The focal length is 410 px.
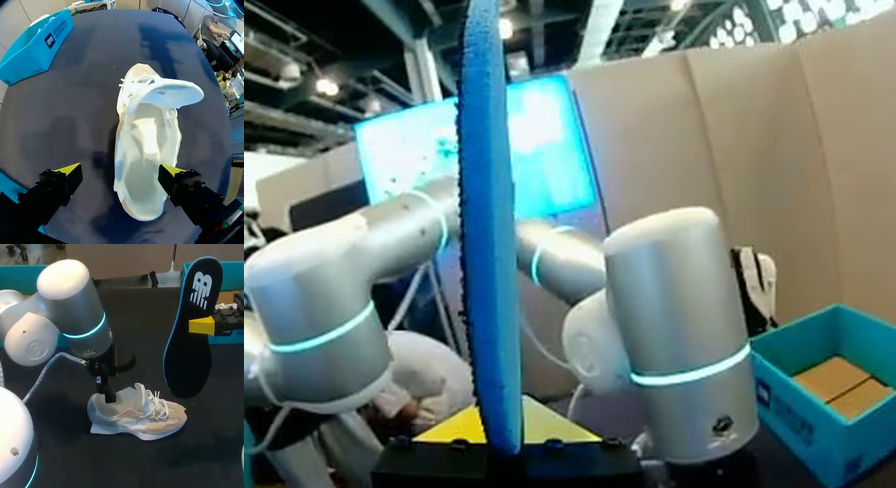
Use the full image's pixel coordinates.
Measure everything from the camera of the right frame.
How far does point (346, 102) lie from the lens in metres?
5.33

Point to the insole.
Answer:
(487,239)

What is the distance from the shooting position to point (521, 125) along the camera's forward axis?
1.84 meters

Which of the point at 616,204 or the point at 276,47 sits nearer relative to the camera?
the point at 616,204

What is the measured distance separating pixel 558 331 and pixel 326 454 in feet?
4.44

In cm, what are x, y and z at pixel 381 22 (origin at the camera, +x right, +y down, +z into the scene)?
(-212.2, -264.9, 394.1)

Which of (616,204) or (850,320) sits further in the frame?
(616,204)

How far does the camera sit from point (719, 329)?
26.7cm

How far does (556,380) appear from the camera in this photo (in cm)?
225.7

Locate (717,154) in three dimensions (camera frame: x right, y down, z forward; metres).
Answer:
(0.817, -0.481, 2.106)

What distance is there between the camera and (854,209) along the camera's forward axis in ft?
6.66

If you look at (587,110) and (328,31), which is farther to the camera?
(328,31)

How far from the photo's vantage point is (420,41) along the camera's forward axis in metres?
4.72

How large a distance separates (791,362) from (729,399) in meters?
0.71

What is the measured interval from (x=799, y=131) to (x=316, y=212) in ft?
9.84

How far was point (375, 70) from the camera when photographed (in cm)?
488.4

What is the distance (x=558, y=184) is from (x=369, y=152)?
0.91 metres

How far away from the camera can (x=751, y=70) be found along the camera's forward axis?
79.99 inches
